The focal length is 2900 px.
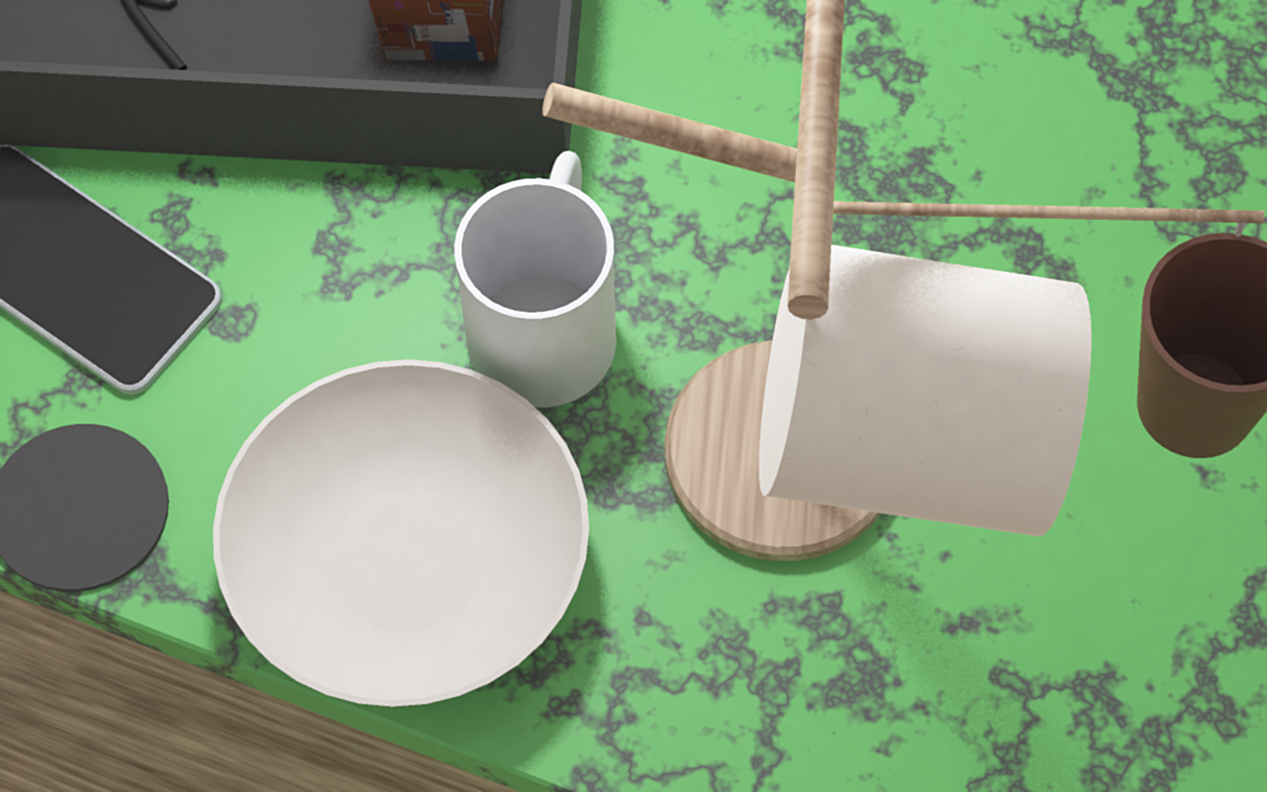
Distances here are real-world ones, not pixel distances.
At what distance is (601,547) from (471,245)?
16.2 cm

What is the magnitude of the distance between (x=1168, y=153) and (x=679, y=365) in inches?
11.26

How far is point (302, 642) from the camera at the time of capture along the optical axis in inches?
54.85

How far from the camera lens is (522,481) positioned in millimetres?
1429

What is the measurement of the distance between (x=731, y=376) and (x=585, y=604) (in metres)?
0.14

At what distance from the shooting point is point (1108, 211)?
3.961 feet

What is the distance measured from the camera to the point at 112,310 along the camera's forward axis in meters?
1.48

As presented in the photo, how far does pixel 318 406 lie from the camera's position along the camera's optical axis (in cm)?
142.9

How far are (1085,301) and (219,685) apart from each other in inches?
55.50

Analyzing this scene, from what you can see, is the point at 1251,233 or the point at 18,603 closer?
the point at 1251,233

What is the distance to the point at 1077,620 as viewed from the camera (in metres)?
1.41

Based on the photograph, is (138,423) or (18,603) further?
(18,603)

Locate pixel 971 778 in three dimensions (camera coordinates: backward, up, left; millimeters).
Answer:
(-1379, -182, -161)

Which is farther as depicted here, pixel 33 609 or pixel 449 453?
pixel 33 609

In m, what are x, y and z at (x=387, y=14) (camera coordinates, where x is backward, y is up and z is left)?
(-1.511, 0.199, 0.128)

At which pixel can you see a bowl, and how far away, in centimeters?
[401,533], 143.2 centimeters

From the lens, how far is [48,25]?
156.3cm

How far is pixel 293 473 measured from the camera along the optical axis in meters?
1.43
